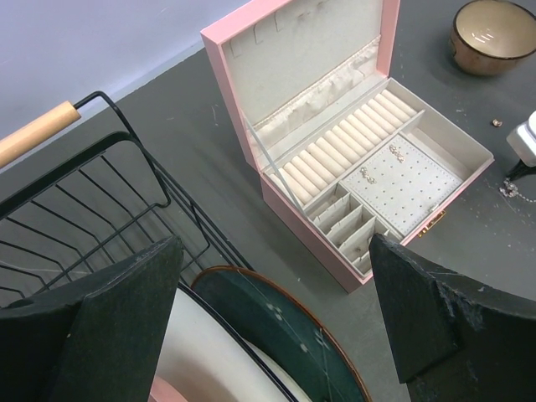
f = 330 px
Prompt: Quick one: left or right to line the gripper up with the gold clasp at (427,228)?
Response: Right.

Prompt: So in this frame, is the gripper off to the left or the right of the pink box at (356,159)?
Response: Left.

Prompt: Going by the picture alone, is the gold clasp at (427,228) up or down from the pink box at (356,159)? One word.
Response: Down.

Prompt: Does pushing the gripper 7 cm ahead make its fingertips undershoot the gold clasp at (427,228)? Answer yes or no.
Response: Yes.

